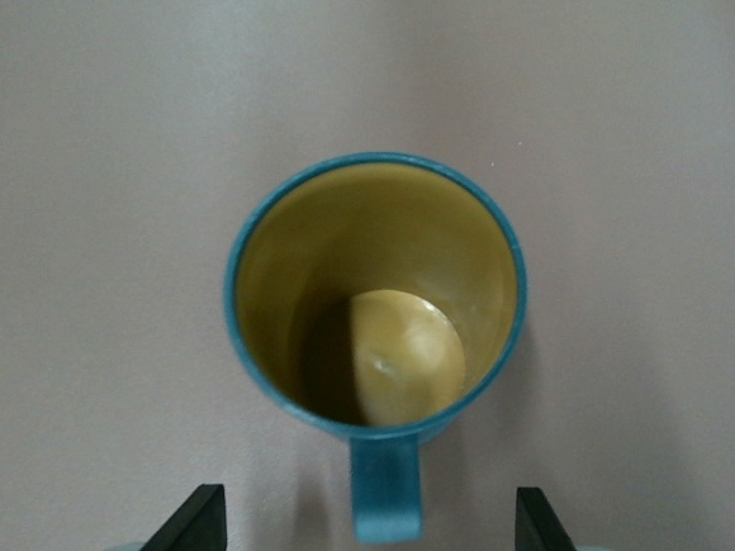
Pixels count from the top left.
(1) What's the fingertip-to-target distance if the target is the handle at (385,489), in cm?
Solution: Around 1.4 cm
